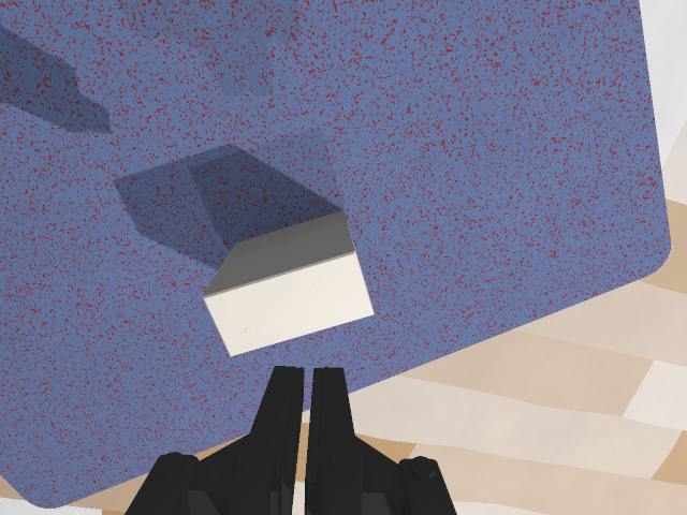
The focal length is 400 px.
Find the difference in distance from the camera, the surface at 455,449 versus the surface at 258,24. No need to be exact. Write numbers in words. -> ten centimetres
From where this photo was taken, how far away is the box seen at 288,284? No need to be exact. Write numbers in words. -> sixteen centimetres
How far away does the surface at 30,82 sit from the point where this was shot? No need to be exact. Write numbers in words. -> twenty centimetres
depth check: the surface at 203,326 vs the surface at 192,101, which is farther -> the surface at 203,326
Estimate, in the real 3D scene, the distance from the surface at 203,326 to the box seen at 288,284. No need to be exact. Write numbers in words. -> eleven centimetres
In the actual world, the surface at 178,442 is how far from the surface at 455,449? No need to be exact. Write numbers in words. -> twenty centimetres
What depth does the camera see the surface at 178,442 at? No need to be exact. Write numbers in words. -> twenty-eight centimetres
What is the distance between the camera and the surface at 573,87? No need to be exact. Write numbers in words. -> twenty-one centimetres
